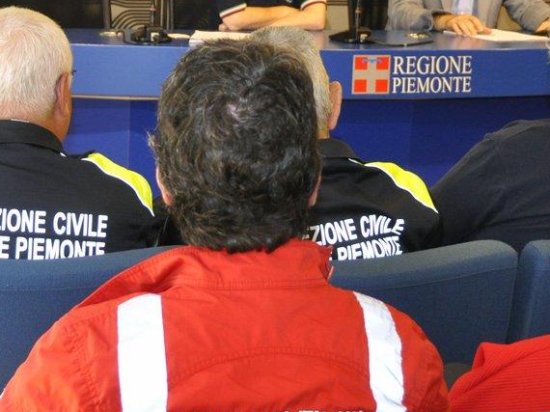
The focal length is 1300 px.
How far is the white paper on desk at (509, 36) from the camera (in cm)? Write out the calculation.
Opposite edges: (478, 34), (545, 40)
True size ≈ 23.6 cm
Size in pixels = sqrt((545 - 478)^2 + (40 - 34)^2) = 67 px
Distance = focal length * true size / size in pixels = 1300 * 23.6 / 67 = 457.9 cm
